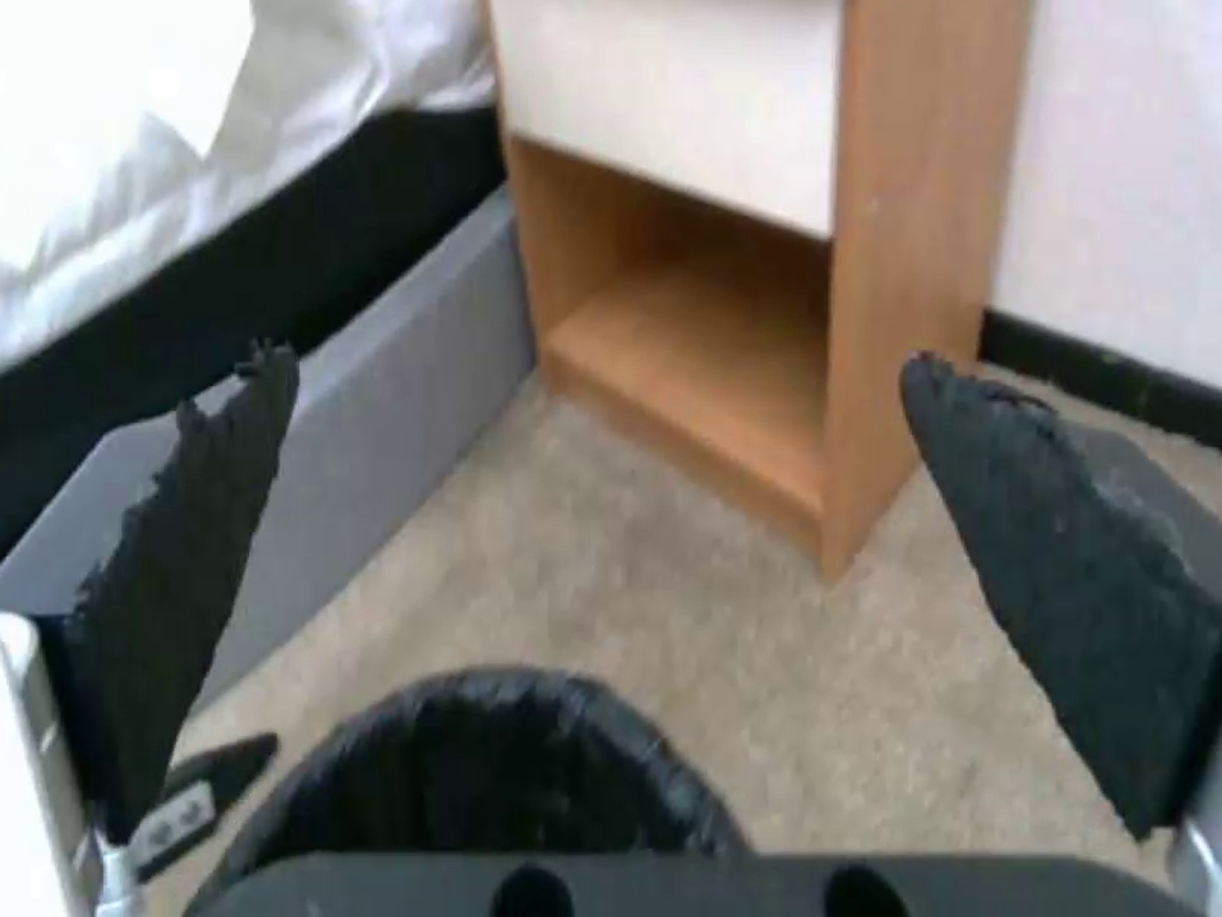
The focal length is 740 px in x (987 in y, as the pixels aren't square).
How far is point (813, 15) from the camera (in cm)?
48.4
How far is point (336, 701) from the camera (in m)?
0.71
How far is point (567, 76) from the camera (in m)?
0.68
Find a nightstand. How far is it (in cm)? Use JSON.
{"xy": [762, 82], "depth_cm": 53.0}
